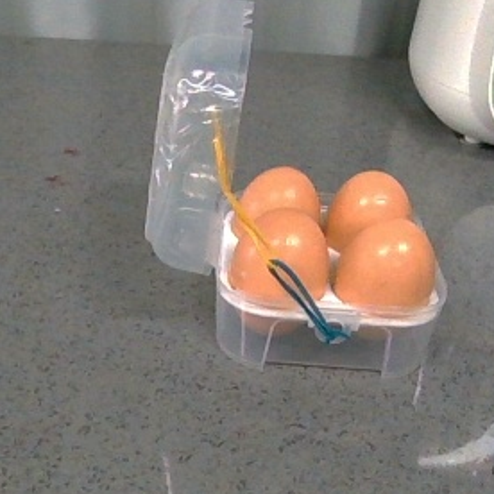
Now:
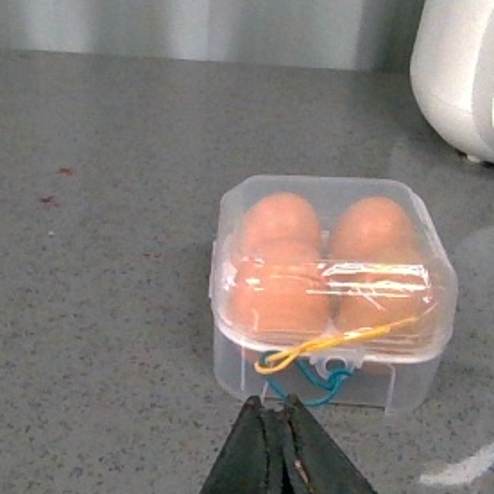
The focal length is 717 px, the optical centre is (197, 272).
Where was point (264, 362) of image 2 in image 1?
[263, 325]
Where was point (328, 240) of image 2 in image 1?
[327, 213]
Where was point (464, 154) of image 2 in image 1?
[461, 135]
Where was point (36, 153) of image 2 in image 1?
[42, 134]
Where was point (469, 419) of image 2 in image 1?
[463, 382]
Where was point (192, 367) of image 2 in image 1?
[195, 334]
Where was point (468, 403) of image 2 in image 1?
[461, 368]
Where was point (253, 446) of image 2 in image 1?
on the gripper
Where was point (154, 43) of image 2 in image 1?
[157, 30]
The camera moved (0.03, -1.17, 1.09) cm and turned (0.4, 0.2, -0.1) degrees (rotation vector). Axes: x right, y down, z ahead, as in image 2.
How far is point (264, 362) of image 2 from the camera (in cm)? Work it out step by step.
Match in image 1: (263, 325)
Lens distortion: small
With the camera's turn undone = (263, 325) rotated by (-0.4, -0.2, 0.1) degrees = (260, 330)
Parallax in y = 330 - 362 = -32 px
Pixels from centre = 330 - 272 = 58 px
Depth = (focal length * move down - pixels from centre * move ahead) / parallax = (717 * (-1.17) - 58 * 1.09) / (-32) = (-838.89 - 63.22) / (-32) = -902.11 / (-32) = 28.2 cm
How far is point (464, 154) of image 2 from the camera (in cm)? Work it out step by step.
Match in image 1: (461, 135)
Lens distortion: small
With the camera's turn undone = (461, 135) rotated by (-0.4, -0.2, 0.1) degrees = (458, 141)
Parallax in y = 141 - 154 = -13 px
Pixels from centre = 141 - 272 = -131 px
Depth = (focal length * move down - pixels from centre * move ahead) / parallax = (717 * (-1.17) - (-131) * 1.09) / (-13) = (-838.89 - (-142.79)) / (-13) = -696.1 / (-13) = 53.5 cm
